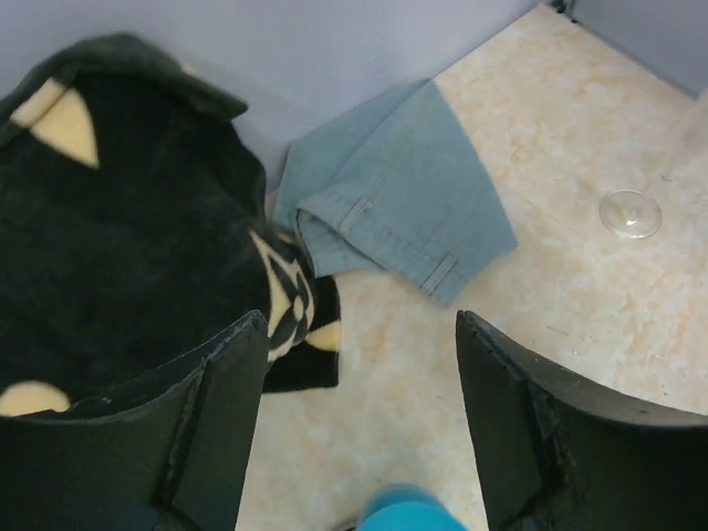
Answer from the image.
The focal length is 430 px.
estimated depth of the surface at (8, 239): 29 cm
estimated depth of the surface at (116, 315): 31 cm
estimated depth of the surface at (357, 220): 52 cm
estimated depth of the surface at (100, 48): 31 cm
estimated depth of the surface at (115, 358): 32 cm
estimated depth of the surface at (636, 96): 59 cm
measured depth of the surface at (651, 117): 57 cm
